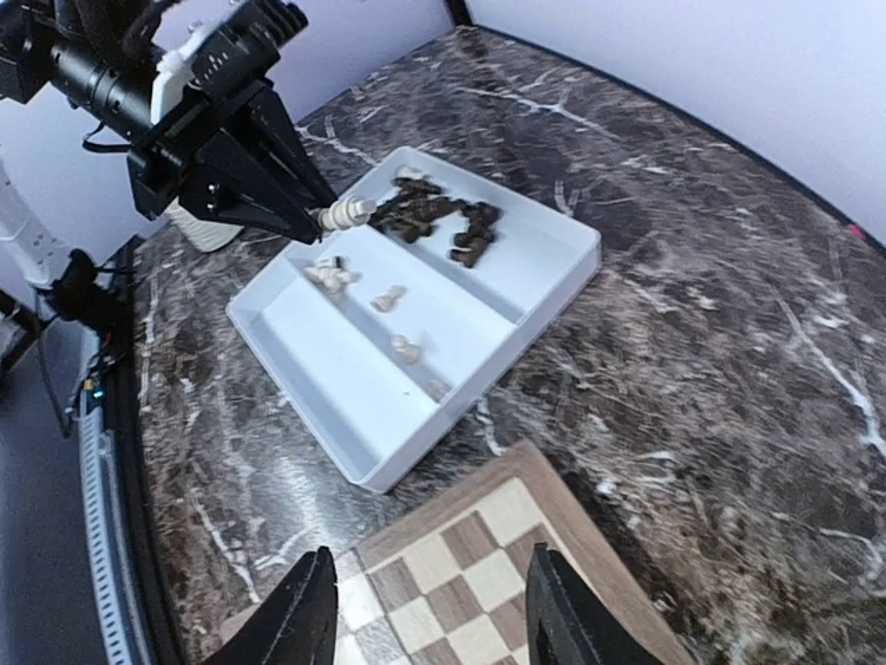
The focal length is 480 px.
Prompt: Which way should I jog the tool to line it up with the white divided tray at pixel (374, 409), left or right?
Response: Left!

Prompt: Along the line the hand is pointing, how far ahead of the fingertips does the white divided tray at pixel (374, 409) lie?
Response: Close to 25.7 cm.

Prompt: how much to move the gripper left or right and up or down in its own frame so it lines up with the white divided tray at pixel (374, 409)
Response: The gripper should go 4.7 cm left and 13.3 cm down.

